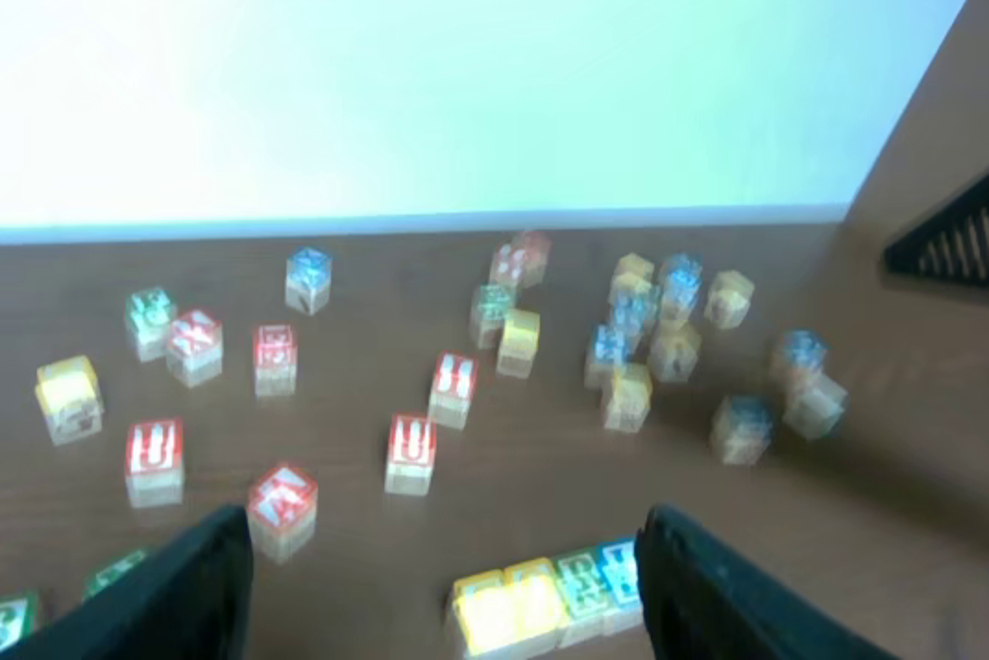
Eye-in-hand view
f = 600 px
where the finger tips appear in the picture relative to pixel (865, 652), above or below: above
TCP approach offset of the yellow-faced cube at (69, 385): 26.4 cm
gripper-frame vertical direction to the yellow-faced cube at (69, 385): down
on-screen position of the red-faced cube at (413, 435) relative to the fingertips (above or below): above
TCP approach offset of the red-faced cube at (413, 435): 26.6 cm
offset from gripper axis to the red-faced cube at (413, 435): left 1.8 cm and down 17.5 cm
